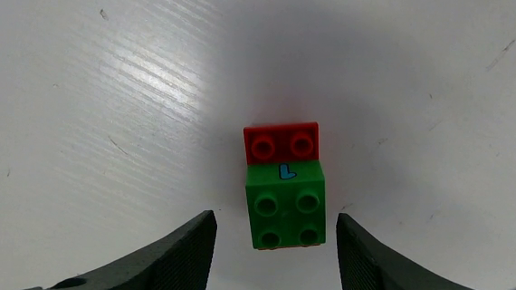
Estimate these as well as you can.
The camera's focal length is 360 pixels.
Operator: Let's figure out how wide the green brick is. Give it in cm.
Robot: 3.0 cm
